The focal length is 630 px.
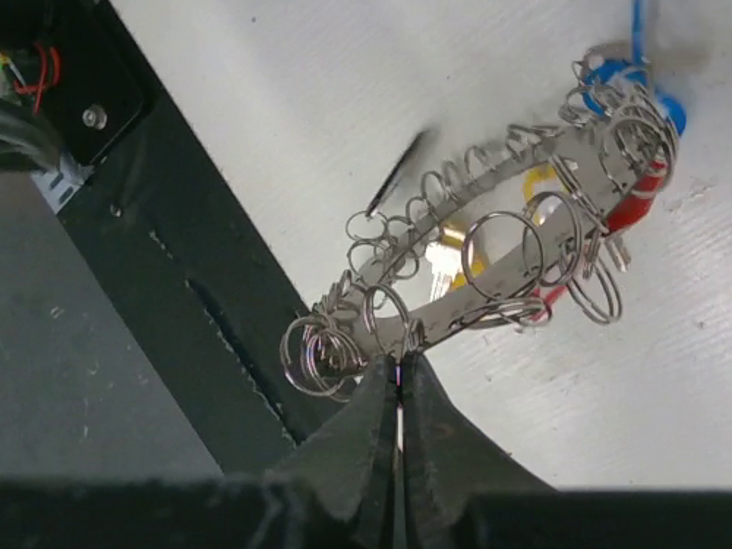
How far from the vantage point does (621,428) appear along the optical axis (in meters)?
0.299

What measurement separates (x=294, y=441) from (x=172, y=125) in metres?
0.199

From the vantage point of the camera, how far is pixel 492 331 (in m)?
0.316

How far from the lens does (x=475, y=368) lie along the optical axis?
0.325 metres

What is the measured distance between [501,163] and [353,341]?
15.6 centimetres

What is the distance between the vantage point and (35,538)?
0.032 metres

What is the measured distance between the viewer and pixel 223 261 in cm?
37.7

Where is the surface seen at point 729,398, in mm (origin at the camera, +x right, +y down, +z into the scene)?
(166, 57, 275)

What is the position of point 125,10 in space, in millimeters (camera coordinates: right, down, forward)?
(-134, -147, 364)

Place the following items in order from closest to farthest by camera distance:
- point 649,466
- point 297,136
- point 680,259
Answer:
point 680,259 < point 649,466 < point 297,136

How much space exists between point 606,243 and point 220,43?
0.225 metres

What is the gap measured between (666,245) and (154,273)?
29.4 centimetres

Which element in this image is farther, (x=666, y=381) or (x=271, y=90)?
(x=271, y=90)

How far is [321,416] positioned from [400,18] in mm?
222

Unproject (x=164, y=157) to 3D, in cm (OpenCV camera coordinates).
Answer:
(-11.6, -6.8, 37.7)

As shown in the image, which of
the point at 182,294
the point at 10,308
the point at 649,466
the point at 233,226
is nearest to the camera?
the point at 649,466

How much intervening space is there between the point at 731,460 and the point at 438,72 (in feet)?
0.746

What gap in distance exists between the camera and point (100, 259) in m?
0.417

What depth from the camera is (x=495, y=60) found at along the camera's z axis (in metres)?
0.286

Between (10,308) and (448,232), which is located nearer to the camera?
(448,232)

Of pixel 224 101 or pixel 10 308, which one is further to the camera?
pixel 10 308

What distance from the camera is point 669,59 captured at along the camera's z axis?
25.6cm

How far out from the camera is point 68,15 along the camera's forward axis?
376 mm
